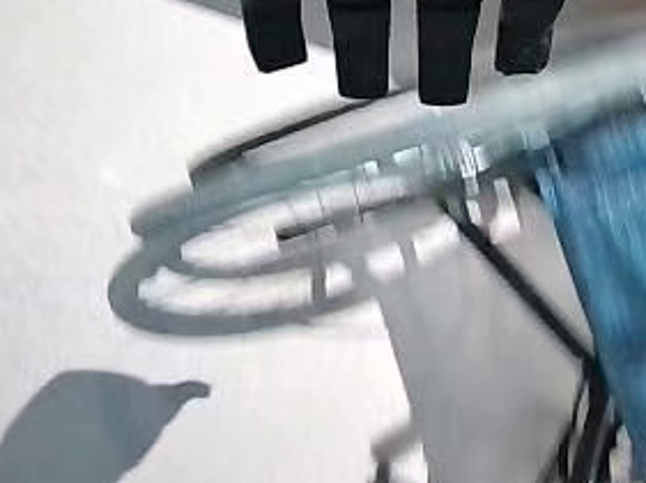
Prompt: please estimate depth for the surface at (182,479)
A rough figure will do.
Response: Depth: 71 cm.

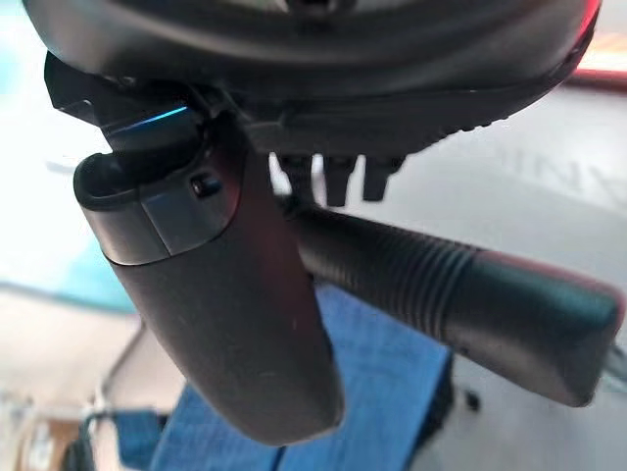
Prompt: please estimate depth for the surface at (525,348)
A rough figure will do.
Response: Depth: 7 cm.

